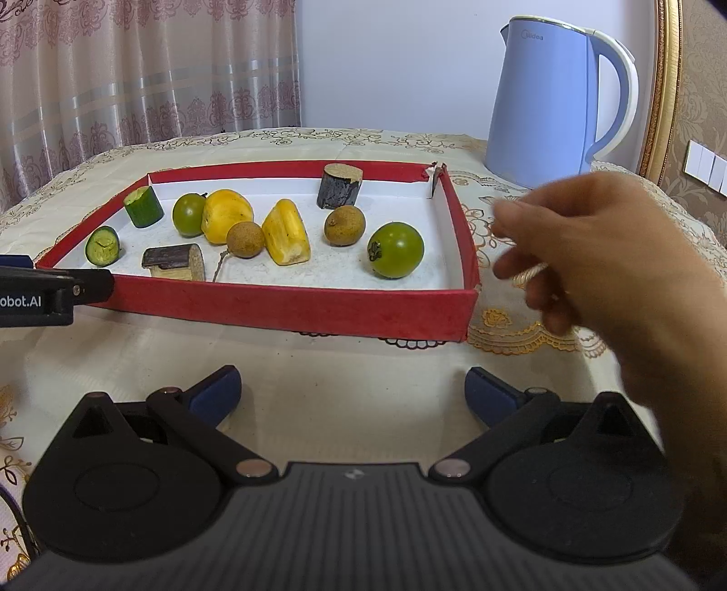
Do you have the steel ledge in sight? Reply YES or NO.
NO

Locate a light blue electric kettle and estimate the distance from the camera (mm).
<550, 100>, 309 millimeters

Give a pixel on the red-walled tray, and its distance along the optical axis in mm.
<291, 308>, 165 millimeters

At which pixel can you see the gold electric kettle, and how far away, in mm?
can't see any gold electric kettle

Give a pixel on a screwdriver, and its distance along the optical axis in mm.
not in the image

